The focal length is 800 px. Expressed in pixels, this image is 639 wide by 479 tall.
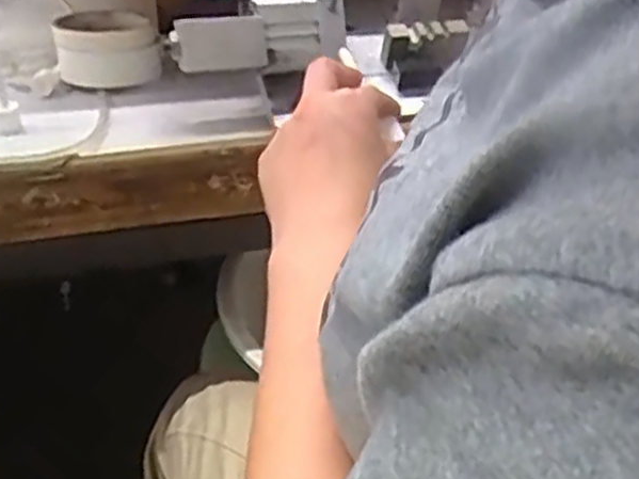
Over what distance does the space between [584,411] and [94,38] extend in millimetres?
704

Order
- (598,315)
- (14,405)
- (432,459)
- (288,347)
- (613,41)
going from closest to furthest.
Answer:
(598,315), (432,459), (613,41), (288,347), (14,405)

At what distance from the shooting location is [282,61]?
613mm

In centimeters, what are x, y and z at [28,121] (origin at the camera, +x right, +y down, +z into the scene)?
(-23.3, -9.5, 65.6)

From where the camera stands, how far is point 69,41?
28.23 inches

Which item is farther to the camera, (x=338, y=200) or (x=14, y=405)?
(x=14, y=405)

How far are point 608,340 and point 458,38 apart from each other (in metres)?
0.62

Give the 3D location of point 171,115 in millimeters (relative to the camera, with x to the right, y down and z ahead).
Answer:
(-123, -103, 675)

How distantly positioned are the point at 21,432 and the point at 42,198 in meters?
0.42

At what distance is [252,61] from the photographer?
60.4 centimetres

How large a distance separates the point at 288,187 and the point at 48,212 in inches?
10.82

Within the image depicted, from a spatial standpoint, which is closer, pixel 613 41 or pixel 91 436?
pixel 613 41

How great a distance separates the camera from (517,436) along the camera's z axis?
10.9 centimetres

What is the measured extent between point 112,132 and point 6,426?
422mm

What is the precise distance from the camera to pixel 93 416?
1.00 m

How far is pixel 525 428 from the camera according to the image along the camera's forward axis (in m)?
0.11

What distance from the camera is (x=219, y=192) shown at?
62.3cm

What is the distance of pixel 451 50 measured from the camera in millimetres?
665

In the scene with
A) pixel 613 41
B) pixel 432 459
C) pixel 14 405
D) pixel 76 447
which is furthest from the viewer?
pixel 76 447

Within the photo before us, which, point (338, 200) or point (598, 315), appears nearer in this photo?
point (598, 315)

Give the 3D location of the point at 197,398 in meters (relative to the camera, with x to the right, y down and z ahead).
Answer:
(-0.102, 0.133, 0.674)

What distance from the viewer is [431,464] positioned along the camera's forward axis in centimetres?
13.1

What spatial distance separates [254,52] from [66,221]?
189 mm
